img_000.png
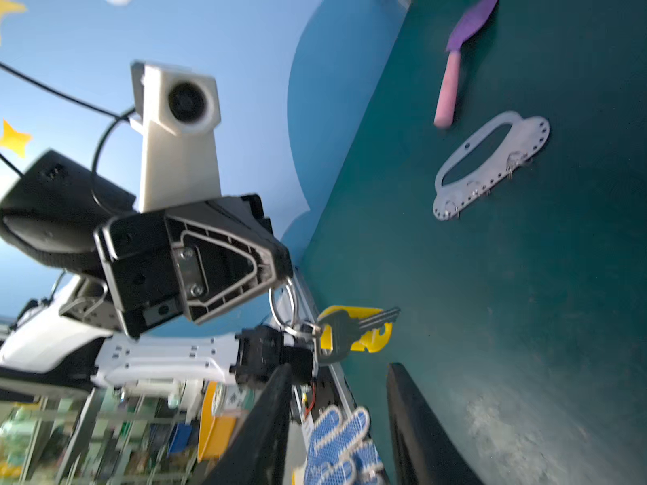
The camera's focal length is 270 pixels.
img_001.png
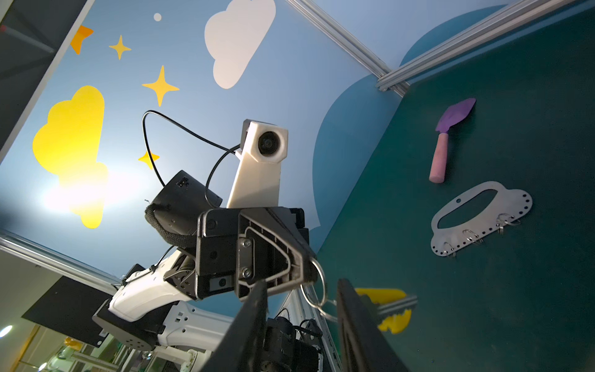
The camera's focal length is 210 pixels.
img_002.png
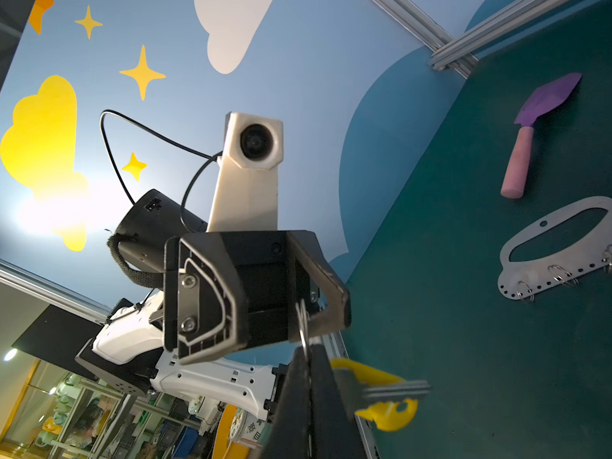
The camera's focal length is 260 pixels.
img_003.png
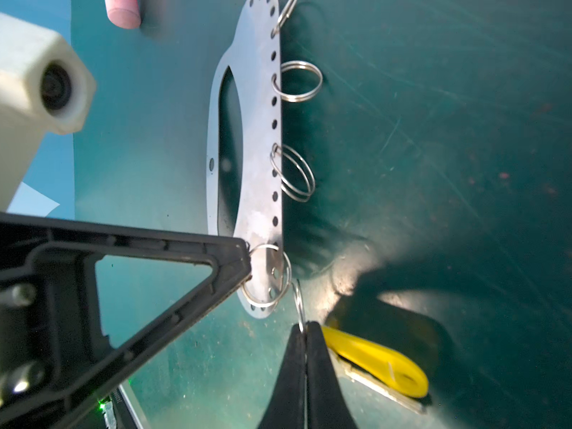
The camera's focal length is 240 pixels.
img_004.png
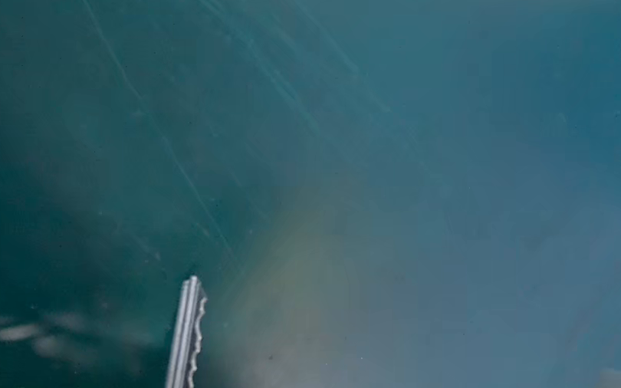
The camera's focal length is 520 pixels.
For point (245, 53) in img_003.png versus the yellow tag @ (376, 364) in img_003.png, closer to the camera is the yellow tag @ (376, 364) in img_003.png.
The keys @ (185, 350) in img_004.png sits 0.134 metres from the camera.
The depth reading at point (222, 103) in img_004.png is 0.123 metres.
